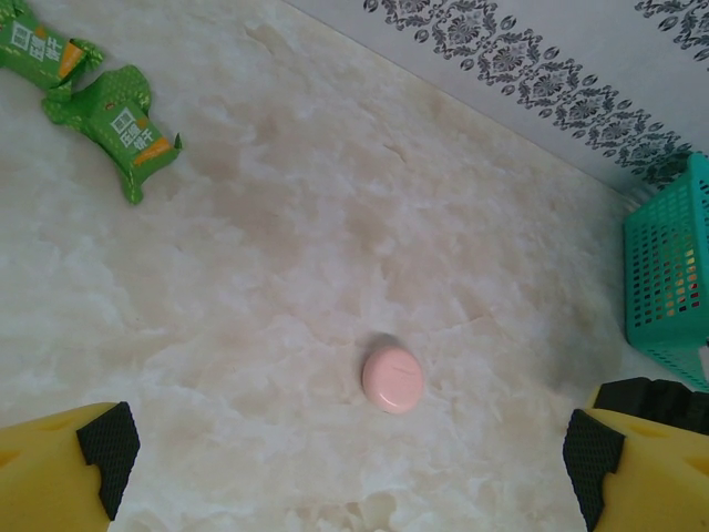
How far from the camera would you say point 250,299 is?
12.04 inches

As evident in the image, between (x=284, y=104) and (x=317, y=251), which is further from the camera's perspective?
(x=284, y=104)

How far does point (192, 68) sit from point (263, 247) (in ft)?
0.52

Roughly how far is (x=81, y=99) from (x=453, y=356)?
13.34 inches

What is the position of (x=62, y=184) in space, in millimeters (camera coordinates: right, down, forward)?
(-178, -53, 270)

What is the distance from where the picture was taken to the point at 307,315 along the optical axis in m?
0.32

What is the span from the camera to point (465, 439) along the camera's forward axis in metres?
0.35

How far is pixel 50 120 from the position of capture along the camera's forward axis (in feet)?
0.91

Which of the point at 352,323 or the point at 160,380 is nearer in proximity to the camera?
the point at 160,380

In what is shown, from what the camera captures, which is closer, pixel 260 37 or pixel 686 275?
pixel 260 37

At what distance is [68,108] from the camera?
281 mm

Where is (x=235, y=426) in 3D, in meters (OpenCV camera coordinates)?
(-0.071, 0.099, 0.274)

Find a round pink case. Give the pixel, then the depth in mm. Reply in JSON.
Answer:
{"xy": [393, 380], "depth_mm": 317}

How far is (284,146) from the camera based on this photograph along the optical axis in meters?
0.36

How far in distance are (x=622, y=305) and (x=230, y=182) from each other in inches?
18.94

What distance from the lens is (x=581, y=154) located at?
559mm

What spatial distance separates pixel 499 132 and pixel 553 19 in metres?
0.13

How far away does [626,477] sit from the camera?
0.07 m
